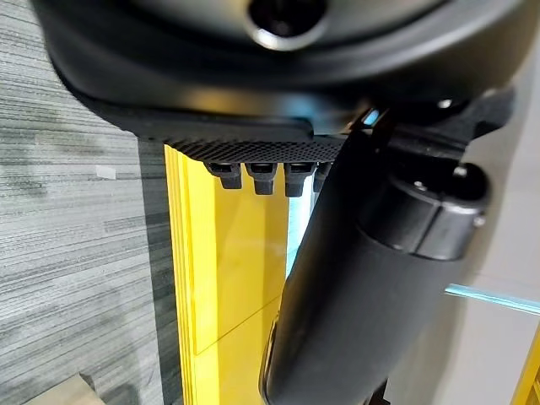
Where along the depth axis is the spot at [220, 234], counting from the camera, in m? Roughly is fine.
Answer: Roughly 0.66 meters from the viewpoint.
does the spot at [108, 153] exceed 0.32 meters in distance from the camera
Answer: yes
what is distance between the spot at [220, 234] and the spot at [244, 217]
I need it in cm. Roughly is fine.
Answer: Best guess: 9 centimeters.
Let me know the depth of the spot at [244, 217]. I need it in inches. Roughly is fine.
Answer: 28 inches, roughly.
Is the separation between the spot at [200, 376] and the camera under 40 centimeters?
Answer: no
